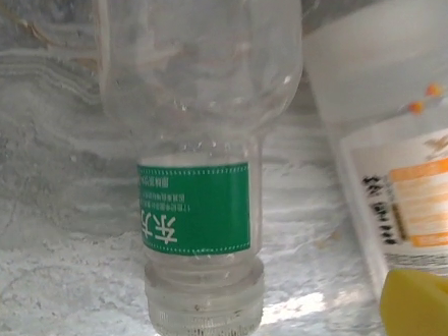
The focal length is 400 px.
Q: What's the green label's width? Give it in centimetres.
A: 3.4
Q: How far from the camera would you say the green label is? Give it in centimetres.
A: 11.8
